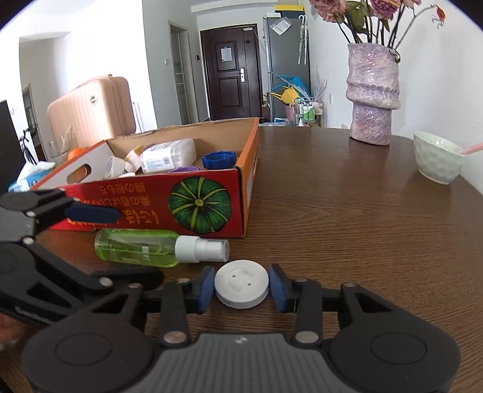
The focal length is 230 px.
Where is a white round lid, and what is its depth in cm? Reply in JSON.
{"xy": [241, 283], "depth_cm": 13.7}
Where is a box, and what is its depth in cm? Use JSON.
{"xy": [193, 208], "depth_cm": 19.3}
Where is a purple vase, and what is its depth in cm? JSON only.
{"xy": [374, 93], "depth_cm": 36.4}
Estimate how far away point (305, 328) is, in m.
0.061
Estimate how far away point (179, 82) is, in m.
3.167
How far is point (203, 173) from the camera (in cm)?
17.3
